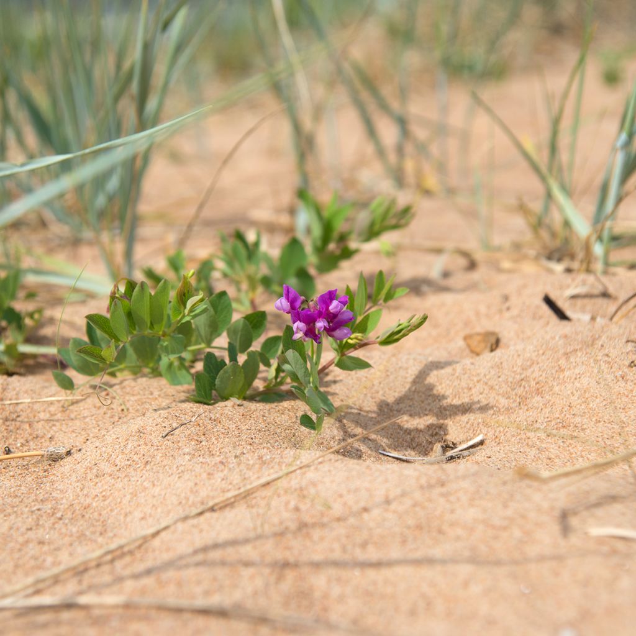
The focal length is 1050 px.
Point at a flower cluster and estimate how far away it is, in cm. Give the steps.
Pixel: (316, 314)
Edges: (274, 303), (348, 323)
Size in pixels = sqrt((348 - 274)^2 + (323 - 303)^2) = 77 px
Real size: about 4.1 cm
Distance = focal length * real size / size in pixels = 1050 * 4.1 / 77 = 55.9 cm
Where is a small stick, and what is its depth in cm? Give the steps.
Pixel: (443, 458)
Edges: (380, 453), (483, 442)
Size in pixels = sqrt((483 - 380)^2 + (453 - 442)^2) = 104 px
Real size: about 5.7 cm
Distance = focal length * real size / size in pixels = 1050 * 5.7 / 104 = 57.5 cm
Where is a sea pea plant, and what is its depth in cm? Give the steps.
Pixel: (236, 363)
Edges: (58, 349), (422, 324)
Size in pixels = sqrt((422 - 58)^2 + (349 - 324)^2) = 365 px
Real size: about 20.9 cm
Distance = focal length * real size / size in pixels = 1050 * 20.9 / 365 = 60.1 cm
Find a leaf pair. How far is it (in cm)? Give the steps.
Pixel: (225, 377)
Edges: (190, 397), (259, 364)
Size in pixels = sqrt((259 - 190)^2 + (397 - 364)^2) = 76 px
Real size: about 4.4 cm
Distance = focal length * real size / size in pixels = 1050 * 4.4 / 76 = 60.8 cm
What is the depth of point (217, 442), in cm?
56.4
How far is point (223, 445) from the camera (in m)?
0.56
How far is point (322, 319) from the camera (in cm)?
56.9
